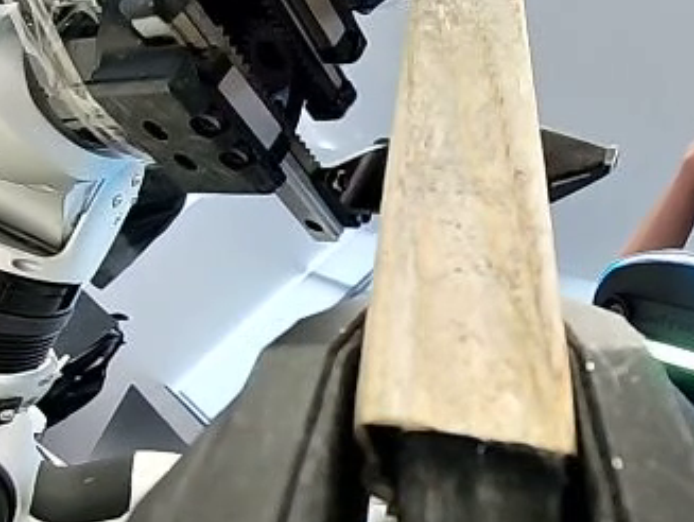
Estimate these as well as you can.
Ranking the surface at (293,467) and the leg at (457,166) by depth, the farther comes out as the leg at (457,166).
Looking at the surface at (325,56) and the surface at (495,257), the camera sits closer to the surface at (495,257).
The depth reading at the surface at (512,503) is 6.0 cm.
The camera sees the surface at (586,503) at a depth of 5.6 cm.
